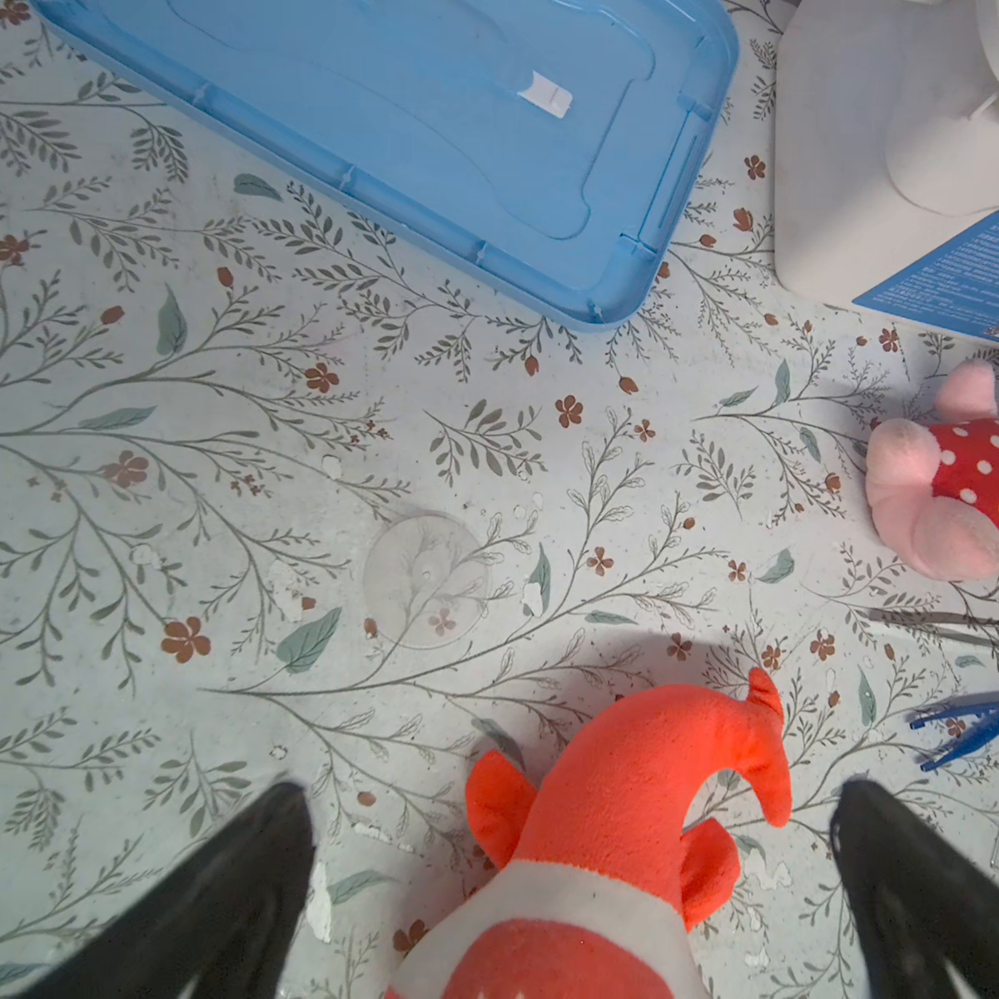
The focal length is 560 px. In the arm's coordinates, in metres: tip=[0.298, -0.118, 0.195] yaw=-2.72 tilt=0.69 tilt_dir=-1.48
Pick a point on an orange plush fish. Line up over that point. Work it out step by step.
Orange plush fish: at (603, 889)
Where the gripper would land: (473, 680)
Error right in the picture ≈ 0.042 m
Error up in the picture ≈ -0.063 m
Picture right, in the arm's axes = (cos(yaw), sin(yaw)) = (cos(-2.72), sin(-2.72)) = (-0.912, -0.409)
Picture up, in the arm's axes = (-sin(yaw), cos(yaw)) = (0.409, -0.912)
Move = error right · picture right + error up · picture up = 0.042 · (-0.912, -0.409) + (-0.063) · (0.409, -0.912) = (-0.064, 0.040) m
Goal = tip + move = (0.298, -0.118) + (-0.064, 0.040) = (0.234, -0.078) m
Distance to move = √((-0.064)² + 0.040²) = 0.075 m
Already lined up (within 0.02 m)? 0.075 ≥ 0.02, so no
